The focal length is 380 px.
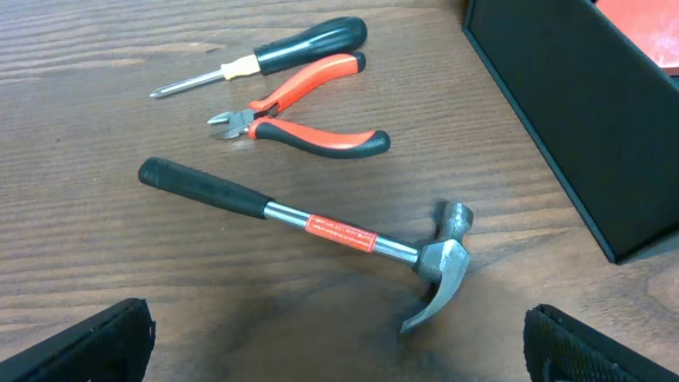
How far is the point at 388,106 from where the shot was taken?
0.238m

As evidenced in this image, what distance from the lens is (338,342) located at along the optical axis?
17.3cm

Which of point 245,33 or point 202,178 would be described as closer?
point 202,178

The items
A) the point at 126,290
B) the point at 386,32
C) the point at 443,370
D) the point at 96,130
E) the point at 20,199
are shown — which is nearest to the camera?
the point at 443,370

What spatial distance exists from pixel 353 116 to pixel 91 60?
20.4 cm

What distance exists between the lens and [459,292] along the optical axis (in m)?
0.179

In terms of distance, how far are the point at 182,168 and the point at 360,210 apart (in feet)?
0.337

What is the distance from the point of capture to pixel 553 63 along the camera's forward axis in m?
0.184

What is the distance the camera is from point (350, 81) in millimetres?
251

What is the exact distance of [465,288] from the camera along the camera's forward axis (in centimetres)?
18.0

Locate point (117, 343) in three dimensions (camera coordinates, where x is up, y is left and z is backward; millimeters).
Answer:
(-33, 48, -82)

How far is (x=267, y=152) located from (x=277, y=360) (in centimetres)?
11.4

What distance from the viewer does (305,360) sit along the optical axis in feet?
0.559

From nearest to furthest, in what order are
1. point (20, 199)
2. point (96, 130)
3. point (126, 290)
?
point (126, 290), point (20, 199), point (96, 130)

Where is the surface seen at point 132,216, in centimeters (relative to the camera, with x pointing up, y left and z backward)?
(-1.4, 11.6, -21.3)

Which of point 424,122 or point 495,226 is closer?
point 495,226

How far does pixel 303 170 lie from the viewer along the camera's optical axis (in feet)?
0.720

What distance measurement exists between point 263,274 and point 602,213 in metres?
0.166

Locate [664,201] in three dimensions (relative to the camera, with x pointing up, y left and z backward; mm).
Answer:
(-4, -125, -146)

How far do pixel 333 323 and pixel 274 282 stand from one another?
0.116ft

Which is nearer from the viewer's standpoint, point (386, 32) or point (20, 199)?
point (20, 199)

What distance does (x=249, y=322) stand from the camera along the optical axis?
0.180m

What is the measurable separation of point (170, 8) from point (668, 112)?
1.074 ft
